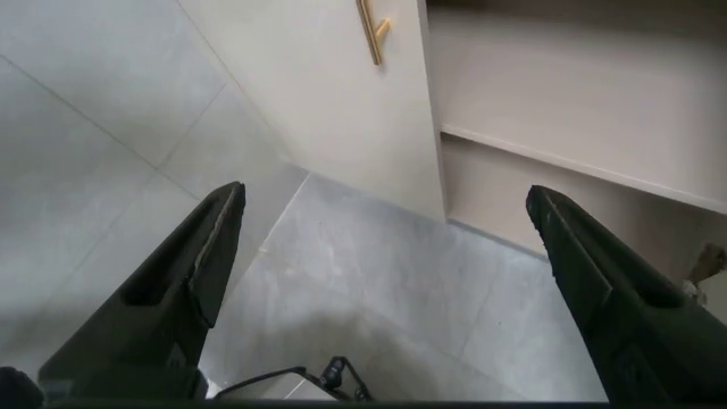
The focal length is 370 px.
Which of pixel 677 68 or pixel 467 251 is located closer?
pixel 677 68

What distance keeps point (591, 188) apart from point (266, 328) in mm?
784

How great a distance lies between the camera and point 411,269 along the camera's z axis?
848 mm

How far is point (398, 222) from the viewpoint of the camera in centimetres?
89.3

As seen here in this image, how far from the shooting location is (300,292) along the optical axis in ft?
2.959

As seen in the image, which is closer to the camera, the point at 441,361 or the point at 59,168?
the point at 59,168

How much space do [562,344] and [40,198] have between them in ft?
2.923

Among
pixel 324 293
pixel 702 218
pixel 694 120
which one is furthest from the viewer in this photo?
pixel 324 293

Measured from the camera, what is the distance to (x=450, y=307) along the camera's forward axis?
0.792 meters

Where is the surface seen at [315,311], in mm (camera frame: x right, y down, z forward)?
(-113, 255, 874)

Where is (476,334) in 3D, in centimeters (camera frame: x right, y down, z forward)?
(23.2, 26.7, 75.6)

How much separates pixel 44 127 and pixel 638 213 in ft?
3.141

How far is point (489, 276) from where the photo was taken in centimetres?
78.9

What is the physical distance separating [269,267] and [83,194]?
474 mm

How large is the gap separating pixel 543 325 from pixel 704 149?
0.424 m

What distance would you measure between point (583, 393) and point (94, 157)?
90.5 centimetres

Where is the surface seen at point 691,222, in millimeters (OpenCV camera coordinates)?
(575, 32, 645)

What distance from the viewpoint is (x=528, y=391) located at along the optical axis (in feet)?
2.259

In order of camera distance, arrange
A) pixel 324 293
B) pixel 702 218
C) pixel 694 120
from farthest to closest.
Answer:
1. pixel 324 293
2. pixel 702 218
3. pixel 694 120

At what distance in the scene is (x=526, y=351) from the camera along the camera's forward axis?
71.6 centimetres

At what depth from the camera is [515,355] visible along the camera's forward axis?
72.0 centimetres

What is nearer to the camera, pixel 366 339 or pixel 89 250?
pixel 89 250

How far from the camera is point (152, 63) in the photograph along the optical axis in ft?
1.842
